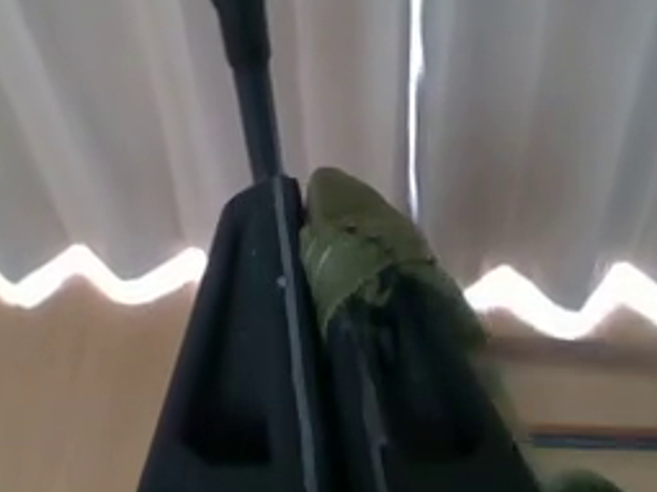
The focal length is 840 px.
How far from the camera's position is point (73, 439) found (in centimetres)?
113.1

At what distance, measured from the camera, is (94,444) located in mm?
1128

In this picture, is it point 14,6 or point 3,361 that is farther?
point 3,361

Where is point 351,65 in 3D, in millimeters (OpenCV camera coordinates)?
(19, -185, 867)

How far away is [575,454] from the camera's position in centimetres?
110.5

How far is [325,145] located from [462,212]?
191 mm

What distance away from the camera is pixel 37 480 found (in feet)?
3.611

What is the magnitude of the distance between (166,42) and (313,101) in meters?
0.171

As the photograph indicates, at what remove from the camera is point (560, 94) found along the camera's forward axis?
34.52 inches

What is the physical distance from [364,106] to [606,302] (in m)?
0.488

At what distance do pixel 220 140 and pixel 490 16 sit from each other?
329mm

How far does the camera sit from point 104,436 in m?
1.132

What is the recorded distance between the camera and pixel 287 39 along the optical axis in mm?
848

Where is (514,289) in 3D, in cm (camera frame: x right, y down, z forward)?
(24.5, 5.8, 117.4)

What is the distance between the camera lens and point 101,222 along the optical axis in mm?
1150

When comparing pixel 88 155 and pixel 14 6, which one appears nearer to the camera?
pixel 14 6

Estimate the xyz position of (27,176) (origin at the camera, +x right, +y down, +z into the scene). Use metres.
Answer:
(-0.403, -0.093, 1.078)

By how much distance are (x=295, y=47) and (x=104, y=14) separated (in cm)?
19.4

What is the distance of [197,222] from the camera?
111.7cm

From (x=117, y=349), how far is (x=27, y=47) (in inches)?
19.39
